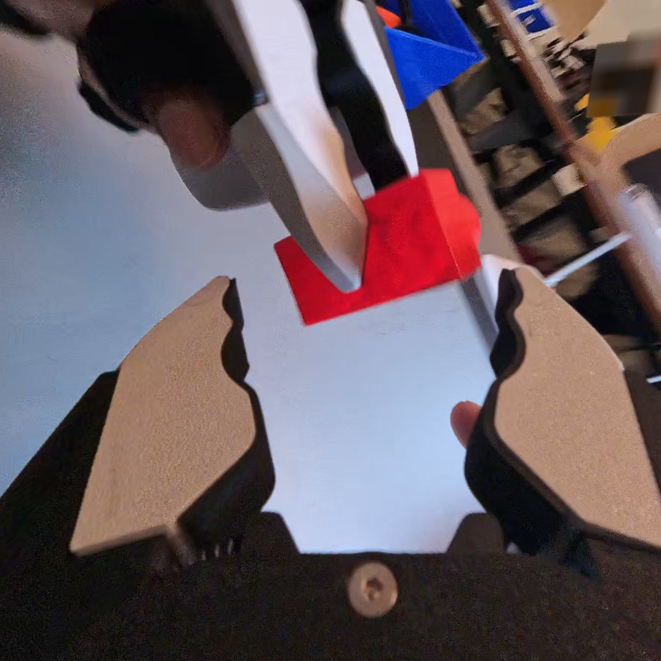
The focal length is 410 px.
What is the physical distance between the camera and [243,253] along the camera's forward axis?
0.825ft

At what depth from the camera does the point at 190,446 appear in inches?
2.99

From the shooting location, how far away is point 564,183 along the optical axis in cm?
328.1

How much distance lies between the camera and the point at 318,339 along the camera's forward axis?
0.262 meters

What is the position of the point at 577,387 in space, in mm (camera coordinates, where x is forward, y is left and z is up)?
(79, -50, -11)

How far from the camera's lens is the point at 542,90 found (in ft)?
4.636

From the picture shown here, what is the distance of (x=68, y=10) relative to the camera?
0.412 feet

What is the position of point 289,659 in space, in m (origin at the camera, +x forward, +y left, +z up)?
(0.048, 0.004, -0.035)

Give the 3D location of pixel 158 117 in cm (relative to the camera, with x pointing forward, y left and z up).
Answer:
(11.3, 4.6, 5.9)

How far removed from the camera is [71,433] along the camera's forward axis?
8.1cm

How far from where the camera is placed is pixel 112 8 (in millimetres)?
106

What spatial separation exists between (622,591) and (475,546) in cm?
1.8

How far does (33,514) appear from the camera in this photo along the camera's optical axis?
6.9 centimetres
